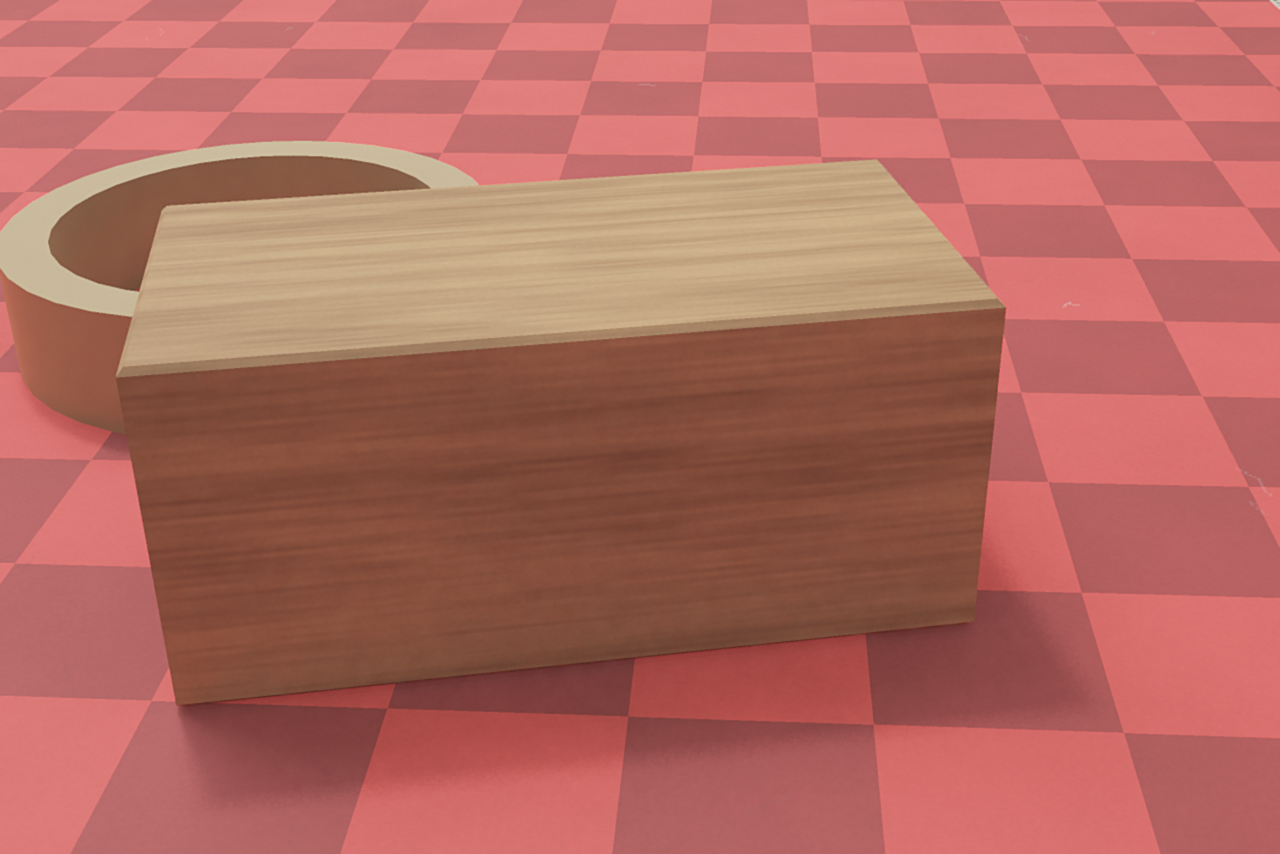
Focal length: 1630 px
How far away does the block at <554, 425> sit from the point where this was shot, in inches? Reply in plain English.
8.4 inches from the camera.

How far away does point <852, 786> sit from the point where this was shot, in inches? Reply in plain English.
8.2 inches from the camera.

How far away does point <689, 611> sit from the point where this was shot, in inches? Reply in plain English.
9.1 inches from the camera.

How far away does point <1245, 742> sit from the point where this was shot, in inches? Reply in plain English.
8.5 inches from the camera.

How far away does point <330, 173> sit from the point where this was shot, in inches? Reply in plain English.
14.1 inches from the camera.

